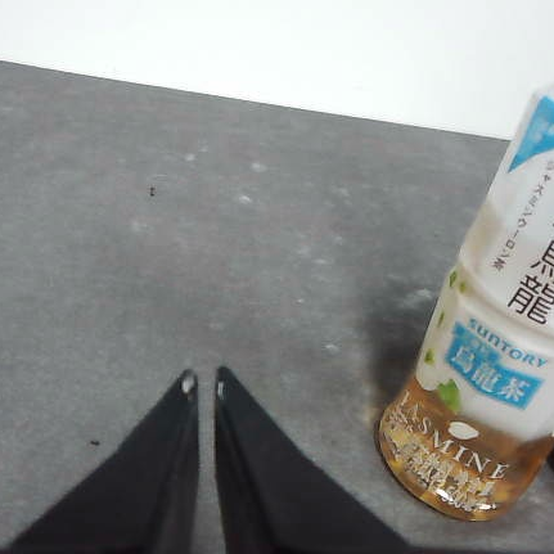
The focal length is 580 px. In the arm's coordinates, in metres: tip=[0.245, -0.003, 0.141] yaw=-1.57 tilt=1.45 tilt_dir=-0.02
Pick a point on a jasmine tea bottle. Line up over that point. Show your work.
Jasmine tea bottle: at (507, 324)
Spot straight below the gripper: below the picture
Error right in the picture ≈ 0.110 m
Error up in the picture ≈ 0.076 m
Picture right, in the arm's axes = (cos(yaw), sin(yaw)) = (cos(-1.57), sin(-1.57)) = (0.001, -1.000)
Picture up, in the arm's axes = (-sin(yaw), cos(yaw)) = (1.000, 0.001)
Move = error right * picture right + error up * picture up = 0.110 * (0.001, -1.000) + 0.076 * (1.000, 0.001) = (0.076, -0.110) m
New position = tip + move = (0.245, -0.003) + (0.076, -0.110) = (0.321, -0.113) m
Distance to move = sqrt(0.076^2 + (-0.110)^2) = 0.134 m
Lined up already (within 0.02 m)? 0.134 >= 0.02, so no
